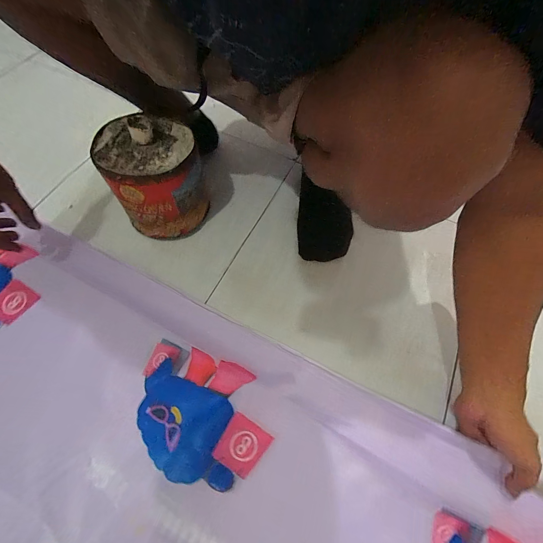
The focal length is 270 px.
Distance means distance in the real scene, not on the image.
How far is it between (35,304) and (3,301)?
0.154 ft

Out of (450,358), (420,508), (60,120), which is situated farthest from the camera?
(60,120)

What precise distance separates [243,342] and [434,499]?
313mm

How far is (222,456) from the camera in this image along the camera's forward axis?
36.2 cm

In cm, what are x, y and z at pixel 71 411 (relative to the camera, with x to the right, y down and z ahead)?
(-27.8, 19.4, 38.1)

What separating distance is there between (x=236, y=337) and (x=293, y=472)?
193 millimetres

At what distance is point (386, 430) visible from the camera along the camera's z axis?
1.247 feet

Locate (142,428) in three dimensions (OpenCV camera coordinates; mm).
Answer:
(-176, 215, 375)

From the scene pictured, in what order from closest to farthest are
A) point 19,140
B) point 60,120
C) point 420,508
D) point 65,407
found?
point 420,508 → point 65,407 → point 19,140 → point 60,120

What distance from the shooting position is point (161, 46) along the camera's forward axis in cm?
31.9

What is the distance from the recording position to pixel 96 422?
1.230ft

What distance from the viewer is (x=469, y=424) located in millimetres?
360

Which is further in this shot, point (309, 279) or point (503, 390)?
point (309, 279)

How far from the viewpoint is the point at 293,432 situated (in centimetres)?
38.0

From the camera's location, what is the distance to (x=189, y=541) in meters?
0.33

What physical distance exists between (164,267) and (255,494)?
37.0 centimetres

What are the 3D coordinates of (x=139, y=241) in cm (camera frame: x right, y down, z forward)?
(-24.6, -5.5, 51.2)

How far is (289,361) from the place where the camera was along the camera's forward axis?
1.370 ft

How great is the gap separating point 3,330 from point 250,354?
1.258ft

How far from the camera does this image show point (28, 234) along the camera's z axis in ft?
1.62

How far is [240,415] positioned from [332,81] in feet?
1.34

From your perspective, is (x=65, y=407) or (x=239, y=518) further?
(x=65, y=407)

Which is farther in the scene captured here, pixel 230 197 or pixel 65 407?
pixel 230 197
